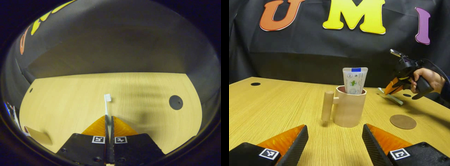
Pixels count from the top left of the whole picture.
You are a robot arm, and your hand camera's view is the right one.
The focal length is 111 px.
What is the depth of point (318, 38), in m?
0.50
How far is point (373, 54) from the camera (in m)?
0.52
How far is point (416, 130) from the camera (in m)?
0.21
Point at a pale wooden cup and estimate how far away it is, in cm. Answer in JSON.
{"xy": [349, 108], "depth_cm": 22.7}
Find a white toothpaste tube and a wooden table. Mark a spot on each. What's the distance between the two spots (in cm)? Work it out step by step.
White toothpaste tube: at (354, 79), depth ≈ 20.8 cm
Wooden table: at (247, 110), depth ≈ 21.0 cm
Gap in the image plane ≈ 28.8 cm
Depth gap = 21.0 - 20.8 = 0.2 cm
Straight-line distance = √(gap in the image plane² + depth gap²) = √(28.8² + 0.2²) = 28.8 cm
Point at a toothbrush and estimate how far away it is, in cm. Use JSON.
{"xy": [394, 98], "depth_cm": 42.7}
